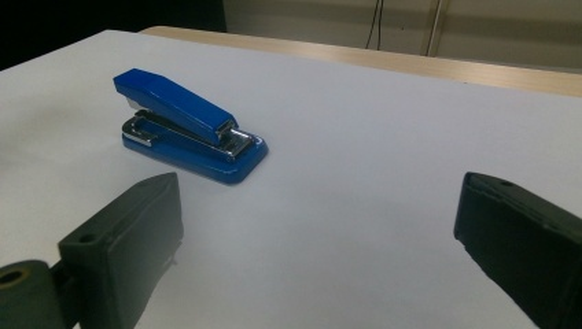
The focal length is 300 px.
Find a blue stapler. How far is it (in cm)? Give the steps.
Position in the image: (180, 130)
Edge pixels: (167, 162), (200, 97)
Size in the image = sqrt((200 - 167)^2 + (162 - 97)^2) = 73 px
True size ≈ 5.8 cm
Depth = focal length * true size / size in the image = 300 * 5.8 / 73 = 23.8 cm
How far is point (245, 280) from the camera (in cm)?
16.4
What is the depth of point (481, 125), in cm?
24.5
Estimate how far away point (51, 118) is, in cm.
31.6
